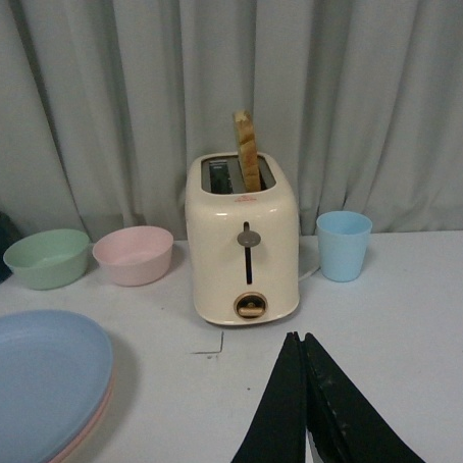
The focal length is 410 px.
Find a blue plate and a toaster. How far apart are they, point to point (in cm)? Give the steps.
Blue plate: pixel (15, 382), depth ~ 43.1 cm
Toaster: pixel (242, 234), depth ~ 41.9 cm
Difference in the image plane ~ 29.0 cm
Depth difference = 43.1 - 41.9 = 1.2 cm
Straight-line distance = sqrt(difference in the image plane**2 + depth difference**2) = sqrt(29.0**2 + 1.2**2) = 29.0 cm
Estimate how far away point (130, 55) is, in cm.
52.6
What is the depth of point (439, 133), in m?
0.606
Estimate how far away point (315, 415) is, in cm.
8.1
